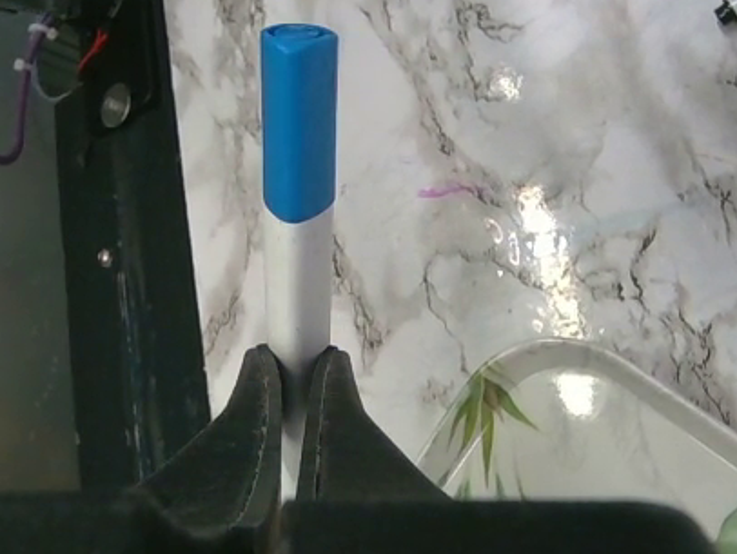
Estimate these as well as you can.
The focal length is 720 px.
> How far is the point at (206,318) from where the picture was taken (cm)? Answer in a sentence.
It's roughly 40.2 cm from the lens.
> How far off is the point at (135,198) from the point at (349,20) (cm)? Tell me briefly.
Estimated: 18.1 cm.
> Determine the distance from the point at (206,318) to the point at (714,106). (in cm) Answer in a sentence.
I get 27.2 cm.
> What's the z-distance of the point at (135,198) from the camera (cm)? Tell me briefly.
44.9 cm from the camera.
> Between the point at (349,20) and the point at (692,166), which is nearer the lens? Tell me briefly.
The point at (692,166), it seems.
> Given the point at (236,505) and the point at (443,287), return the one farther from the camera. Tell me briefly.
Farther: the point at (443,287)
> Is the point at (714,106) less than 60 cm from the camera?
Yes.
